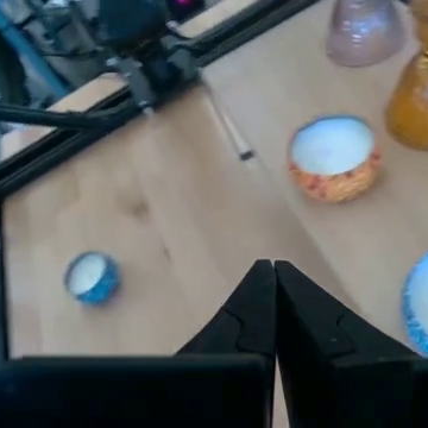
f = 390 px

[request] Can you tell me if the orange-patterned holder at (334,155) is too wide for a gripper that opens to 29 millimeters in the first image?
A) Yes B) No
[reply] A)
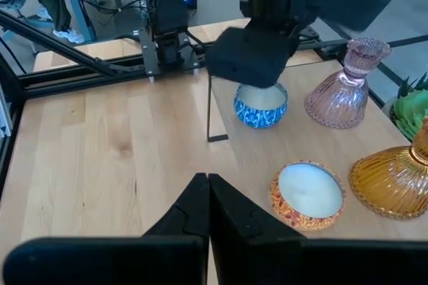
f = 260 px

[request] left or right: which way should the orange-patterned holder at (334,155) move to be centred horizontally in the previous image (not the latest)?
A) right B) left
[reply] B)
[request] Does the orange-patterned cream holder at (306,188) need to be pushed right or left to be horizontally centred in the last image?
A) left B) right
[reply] A)
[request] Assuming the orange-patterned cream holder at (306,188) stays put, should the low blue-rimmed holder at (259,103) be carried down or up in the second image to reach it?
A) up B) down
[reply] B)
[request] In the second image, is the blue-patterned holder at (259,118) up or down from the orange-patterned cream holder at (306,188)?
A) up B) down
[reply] A)
